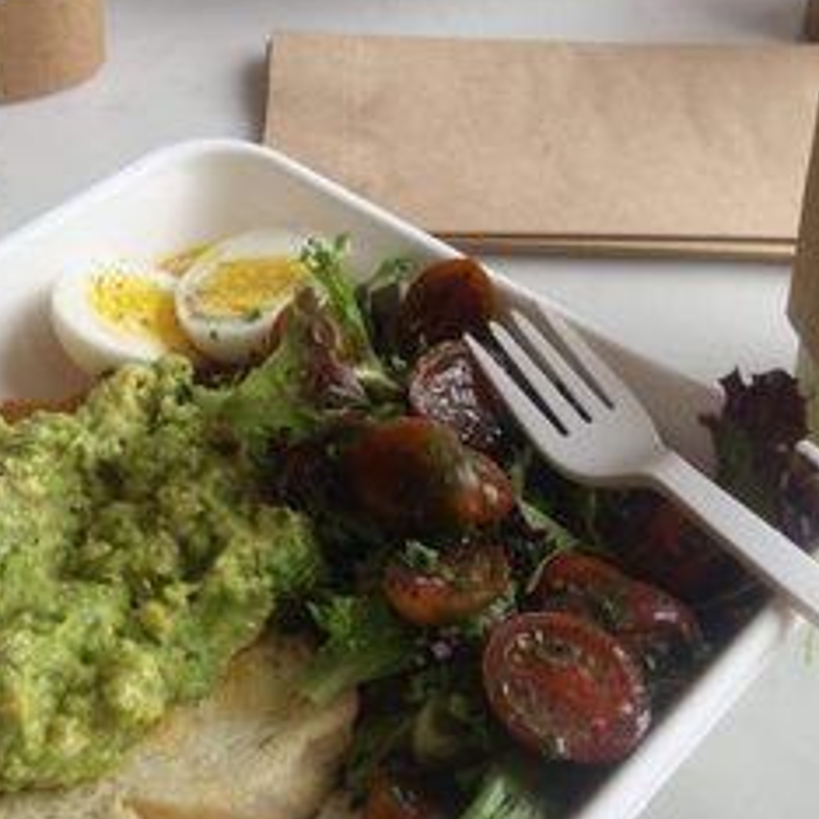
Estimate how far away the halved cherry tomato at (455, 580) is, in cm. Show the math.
Endpoints: (380, 586), (513, 586)
Physical span ≈ 2.7 cm
Span in pixels = 513 - 380 = 133 px
Focal length ≈ 1540 px
Depth = focal length * physical span / span in pixels = 1540 * 2.7 / 133 = 31.3 cm
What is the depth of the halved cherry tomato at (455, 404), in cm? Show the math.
Endpoints: (431, 347), (489, 453)
Physical span ≈ 2.7 cm
Span in pixels = sqrt((489 - 431)^2 + (453 - 347)^2) = 121 px
Depth = focal length * physical span / span in pixels = 1540 * 2.7 / 121 = 34.4 cm
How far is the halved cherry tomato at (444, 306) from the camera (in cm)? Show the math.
Endpoints: (402, 302), (498, 303)
Physical span ≈ 2.3 cm
Span in pixels = sqrt((498 - 402)^2 + (303 - 302)^2) = 96 px
Depth = focal length * physical span / span in pixels = 1540 * 2.3 / 96 = 36.9 cm
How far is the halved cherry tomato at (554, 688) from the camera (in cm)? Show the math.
Endpoints: (482, 686), (647, 687)
Physical span ≈ 3.2 cm
Span in pixels = sqrt((647 - 482)^2 + (687 - 686)^2) = 165 px
Depth = focal length * physical span / span in pixels = 1540 * 3.2 / 165 = 29.9 cm
